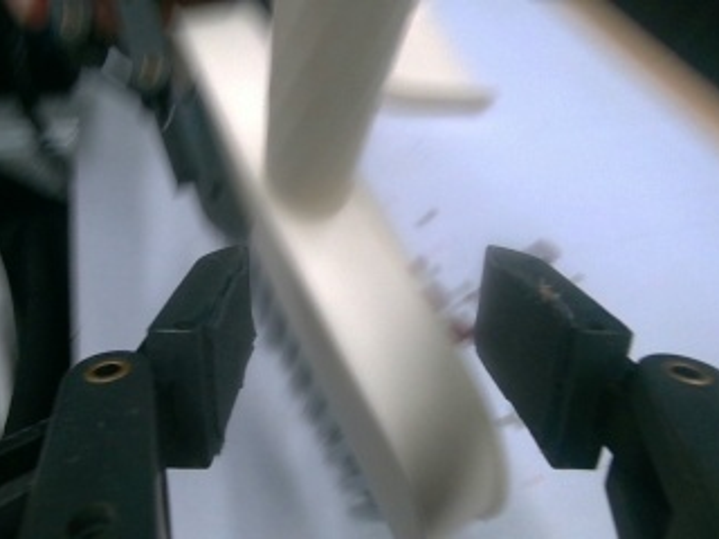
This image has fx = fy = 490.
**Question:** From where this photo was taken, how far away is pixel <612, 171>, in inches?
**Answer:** 14.9 in

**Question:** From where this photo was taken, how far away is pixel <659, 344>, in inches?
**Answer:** 11.1 in

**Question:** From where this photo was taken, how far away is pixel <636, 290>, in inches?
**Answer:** 12.1 in

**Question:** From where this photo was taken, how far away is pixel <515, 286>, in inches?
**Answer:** 3.7 in

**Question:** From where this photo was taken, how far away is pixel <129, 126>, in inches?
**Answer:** 12.3 in

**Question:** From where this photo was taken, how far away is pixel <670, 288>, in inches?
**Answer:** 12.3 in

